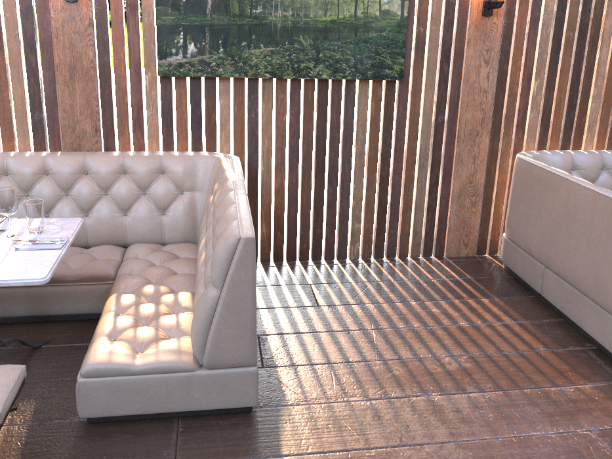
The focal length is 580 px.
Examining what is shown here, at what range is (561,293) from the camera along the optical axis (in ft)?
11.7

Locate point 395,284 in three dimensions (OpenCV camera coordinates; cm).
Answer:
(62, 37, 403)

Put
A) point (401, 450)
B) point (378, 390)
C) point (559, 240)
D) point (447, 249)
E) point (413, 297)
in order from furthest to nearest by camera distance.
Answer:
point (447, 249), point (413, 297), point (559, 240), point (378, 390), point (401, 450)

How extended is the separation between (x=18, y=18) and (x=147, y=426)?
8.56ft

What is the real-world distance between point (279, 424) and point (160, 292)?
976mm

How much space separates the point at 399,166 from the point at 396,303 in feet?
3.46

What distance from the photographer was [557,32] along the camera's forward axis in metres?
4.06

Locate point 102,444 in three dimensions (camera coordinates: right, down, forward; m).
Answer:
(-0.84, 0.88, 2.46)

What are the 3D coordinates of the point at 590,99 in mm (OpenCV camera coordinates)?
(2129, -973, 4285)

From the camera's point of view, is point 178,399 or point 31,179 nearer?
point 178,399

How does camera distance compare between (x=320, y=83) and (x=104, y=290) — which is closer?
(x=104, y=290)

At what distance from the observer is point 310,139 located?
160 inches

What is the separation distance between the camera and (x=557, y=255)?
359 centimetres

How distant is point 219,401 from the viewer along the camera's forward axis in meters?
2.60

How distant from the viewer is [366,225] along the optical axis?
434cm

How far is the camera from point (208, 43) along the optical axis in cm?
367

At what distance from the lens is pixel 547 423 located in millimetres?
2676

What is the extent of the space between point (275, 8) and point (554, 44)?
80.0 inches

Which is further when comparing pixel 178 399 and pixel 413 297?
pixel 413 297

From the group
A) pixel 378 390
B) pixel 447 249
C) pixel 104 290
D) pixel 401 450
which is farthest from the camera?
pixel 447 249

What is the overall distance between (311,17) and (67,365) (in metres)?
2.52

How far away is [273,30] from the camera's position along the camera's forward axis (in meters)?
3.70

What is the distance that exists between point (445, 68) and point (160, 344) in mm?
2714
